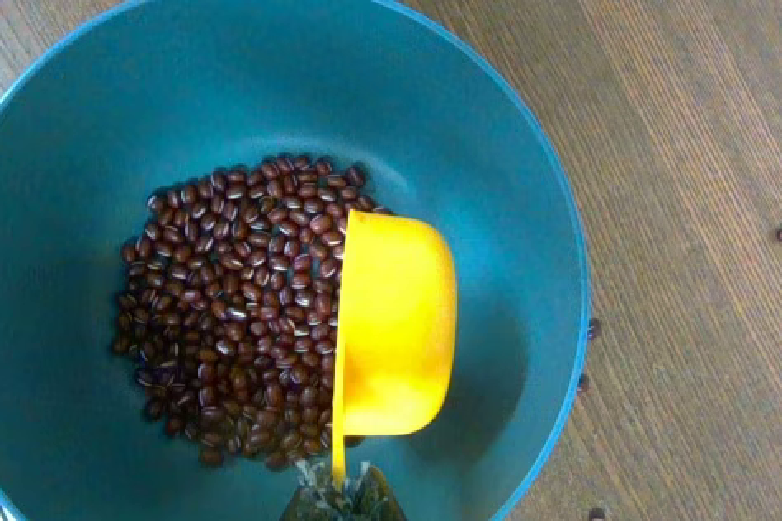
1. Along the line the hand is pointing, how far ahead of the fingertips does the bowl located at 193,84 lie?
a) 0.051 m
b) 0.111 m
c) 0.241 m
b
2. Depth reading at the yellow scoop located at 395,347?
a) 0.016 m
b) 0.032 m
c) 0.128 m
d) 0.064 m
c
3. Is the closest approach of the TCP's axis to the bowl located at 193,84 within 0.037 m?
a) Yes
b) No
b
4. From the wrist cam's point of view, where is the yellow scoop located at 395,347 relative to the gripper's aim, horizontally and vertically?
0.010 m right and 0.007 m up
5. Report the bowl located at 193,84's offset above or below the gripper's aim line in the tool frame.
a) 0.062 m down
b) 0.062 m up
b
